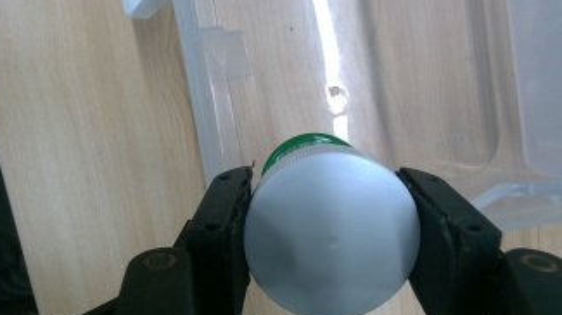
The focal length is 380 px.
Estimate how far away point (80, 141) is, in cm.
24.1
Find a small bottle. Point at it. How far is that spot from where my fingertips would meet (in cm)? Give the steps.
Where the fingertips would meet: at (321, 201), depth ≈ 11.2 cm
Small bottle: at (331, 231), depth ≈ 8.4 cm
Ahead = object depth - fingertip depth = 8.4 - 11.2 = -2.8 cm
Right of the fingertips ≈ 0.0 cm
Down from the fingertips ≈ 0.5 cm
Total distance = √(ahead² + right² + down²) = √((-2.8)² + 0.0² + 0.5²) = 2.8 cm
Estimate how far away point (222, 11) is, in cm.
23.7
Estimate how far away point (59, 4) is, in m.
0.23
